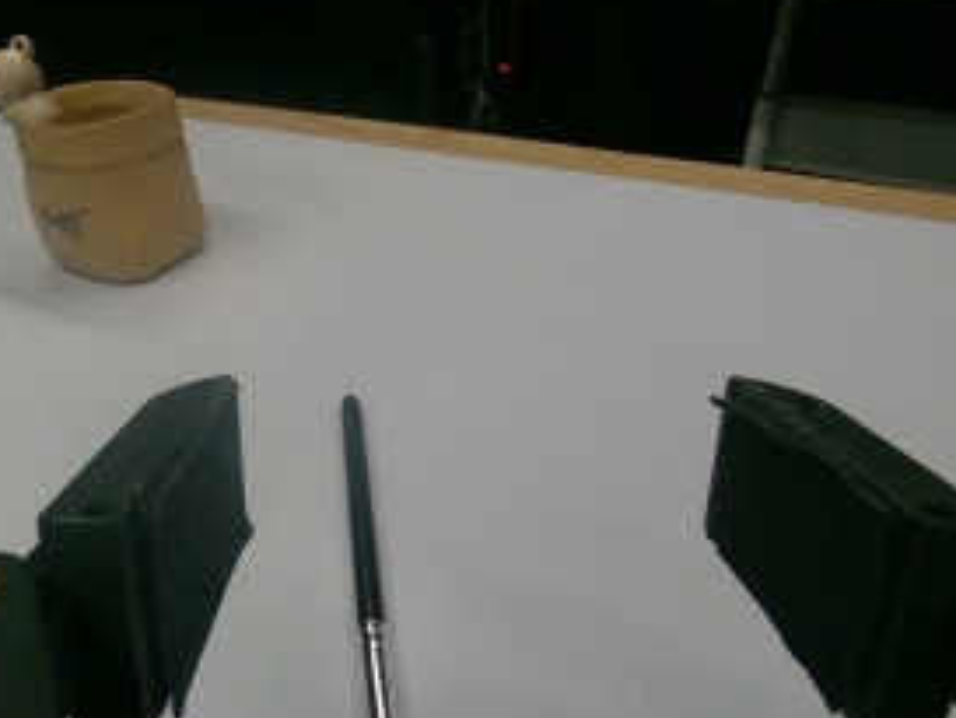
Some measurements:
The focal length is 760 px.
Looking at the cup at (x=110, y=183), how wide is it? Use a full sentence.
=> The width across the cup at (x=110, y=183) works out to 7.7 cm.
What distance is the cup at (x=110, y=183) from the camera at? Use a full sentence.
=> Seen from the camera, the cup at (x=110, y=183) lies at a depth of 33.8 cm.
